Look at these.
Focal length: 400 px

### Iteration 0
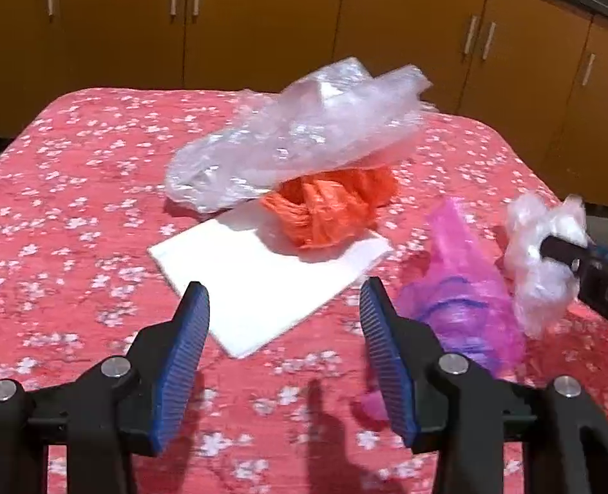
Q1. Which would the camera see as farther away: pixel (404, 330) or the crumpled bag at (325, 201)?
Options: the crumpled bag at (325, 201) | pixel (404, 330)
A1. the crumpled bag at (325, 201)

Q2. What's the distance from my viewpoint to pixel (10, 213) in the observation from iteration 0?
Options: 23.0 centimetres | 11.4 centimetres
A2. 23.0 centimetres

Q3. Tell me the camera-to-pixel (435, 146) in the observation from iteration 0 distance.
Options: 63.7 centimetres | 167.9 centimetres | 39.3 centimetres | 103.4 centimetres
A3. 39.3 centimetres


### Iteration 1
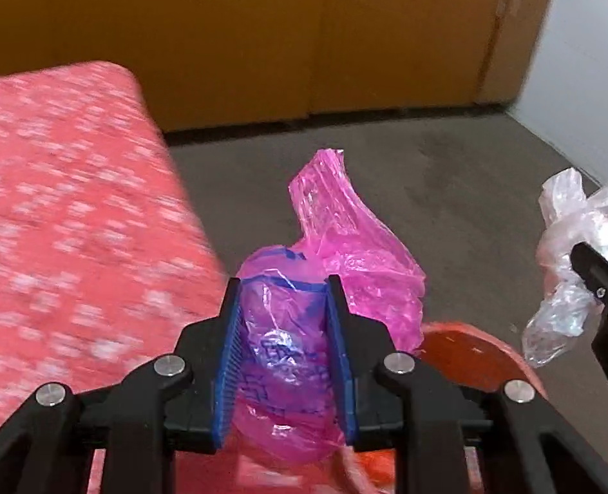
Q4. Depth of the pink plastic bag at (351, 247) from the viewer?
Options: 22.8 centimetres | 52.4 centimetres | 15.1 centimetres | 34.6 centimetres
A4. 15.1 centimetres

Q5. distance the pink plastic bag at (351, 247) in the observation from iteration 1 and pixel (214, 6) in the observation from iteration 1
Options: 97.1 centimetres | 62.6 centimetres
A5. 97.1 centimetres


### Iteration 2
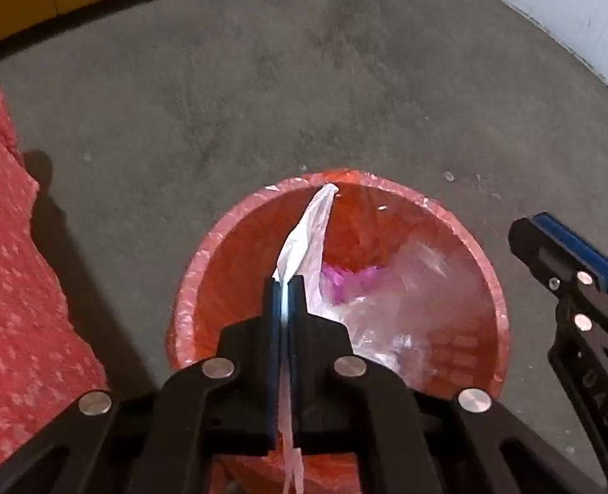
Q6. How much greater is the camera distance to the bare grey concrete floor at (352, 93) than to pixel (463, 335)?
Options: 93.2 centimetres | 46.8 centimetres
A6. 46.8 centimetres

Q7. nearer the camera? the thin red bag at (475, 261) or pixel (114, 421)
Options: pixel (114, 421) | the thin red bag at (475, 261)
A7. pixel (114, 421)

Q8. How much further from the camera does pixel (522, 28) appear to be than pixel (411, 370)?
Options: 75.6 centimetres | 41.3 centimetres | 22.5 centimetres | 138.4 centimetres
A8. 75.6 centimetres

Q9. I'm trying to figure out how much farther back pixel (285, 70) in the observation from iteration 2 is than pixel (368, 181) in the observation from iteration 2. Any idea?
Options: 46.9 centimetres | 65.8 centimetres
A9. 46.9 centimetres

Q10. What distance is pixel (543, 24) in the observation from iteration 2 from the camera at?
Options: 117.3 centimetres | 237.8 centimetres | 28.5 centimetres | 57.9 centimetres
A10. 117.3 centimetres

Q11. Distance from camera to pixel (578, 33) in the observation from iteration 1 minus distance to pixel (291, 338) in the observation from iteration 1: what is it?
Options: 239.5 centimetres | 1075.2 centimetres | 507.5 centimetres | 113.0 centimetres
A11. 113.0 centimetres

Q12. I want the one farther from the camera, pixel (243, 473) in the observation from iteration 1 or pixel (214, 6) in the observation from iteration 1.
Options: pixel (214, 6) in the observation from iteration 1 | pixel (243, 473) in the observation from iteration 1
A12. pixel (214, 6) in the observation from iteration 1

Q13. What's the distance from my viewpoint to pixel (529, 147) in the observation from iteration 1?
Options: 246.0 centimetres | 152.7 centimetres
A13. 152.7 centimetres

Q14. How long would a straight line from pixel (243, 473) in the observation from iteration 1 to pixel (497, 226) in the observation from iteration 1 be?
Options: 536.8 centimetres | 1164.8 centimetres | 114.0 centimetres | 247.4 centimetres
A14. 114.0 centimetres

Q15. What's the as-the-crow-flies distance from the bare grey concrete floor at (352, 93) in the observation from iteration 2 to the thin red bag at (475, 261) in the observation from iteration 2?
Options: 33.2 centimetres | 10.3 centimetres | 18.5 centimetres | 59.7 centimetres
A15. 59.7 centimetres

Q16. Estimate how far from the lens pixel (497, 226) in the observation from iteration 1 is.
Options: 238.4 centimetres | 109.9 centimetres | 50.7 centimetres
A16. 109.9 centimetres

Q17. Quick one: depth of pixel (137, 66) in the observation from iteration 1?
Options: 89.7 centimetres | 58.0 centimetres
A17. 89.7 centimetres

